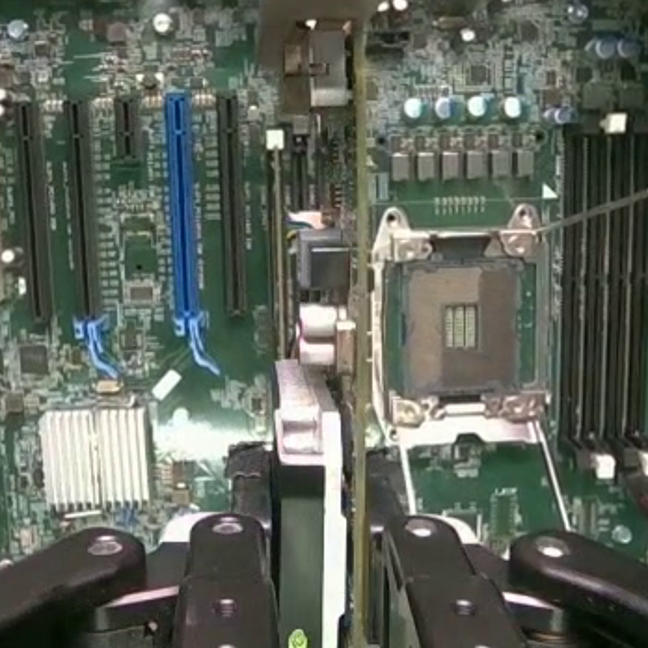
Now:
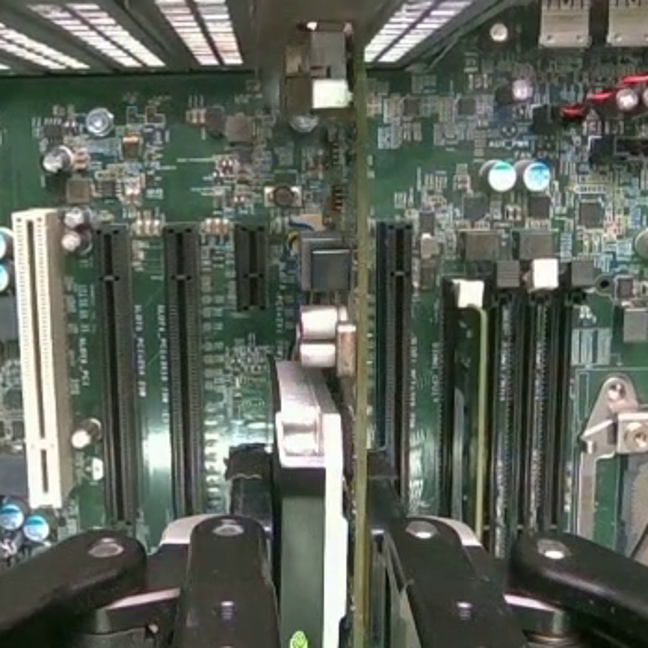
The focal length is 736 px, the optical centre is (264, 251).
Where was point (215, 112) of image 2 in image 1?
[99, 22]
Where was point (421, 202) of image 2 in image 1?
[248, 83]
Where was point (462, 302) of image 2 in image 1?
[269, 145]
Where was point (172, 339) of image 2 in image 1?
[72, 185]
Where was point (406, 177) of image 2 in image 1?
[237, 66]
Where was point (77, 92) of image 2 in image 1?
[1, 8]
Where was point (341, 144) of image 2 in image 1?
[190, 43]
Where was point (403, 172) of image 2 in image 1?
[234, 62]
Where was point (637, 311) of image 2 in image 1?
[401, 157]
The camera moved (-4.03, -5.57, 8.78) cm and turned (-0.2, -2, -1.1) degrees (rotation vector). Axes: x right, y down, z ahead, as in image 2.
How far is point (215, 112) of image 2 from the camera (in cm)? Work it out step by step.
Same point in image 1: (99, 22)
Lens distortion: small
With the camera's turn undone = (99, 22) rotated by (0.2, 2, 1.1) degrees = (130, 18)
Shift in y = 18 - 112 = -94 px
Pixels from centre = 18 - 251 = -233 px
Depth = (focal length · move down - pixels from centre · move ahead) / shift = (736 · (-5.57) - (-233) · 8.78) / (-94) = (-4099.52 - (-2045.74)) / (-94) = -2053.78 / (-94) = 21.8 cm
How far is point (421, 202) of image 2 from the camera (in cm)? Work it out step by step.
Same point in image 1: (248, 83)
Lens distortion: small
With the camera's turn undone = (248, 83) rotated by (0.2, 2, 1.1) degrees = (277, 80)
Shift in x = 277 - 421 = -144 px
Pixels from centre = 277 - 264 = 13 px
Depth = (focal length · move right - pixels from centre · move ahead) / shift = (736 · (-4.03) - 13 · 8.78) / (-144) = (-2966.08 - 114.14) / (-144) = -3080.22 / (-144) = 21.4 cm
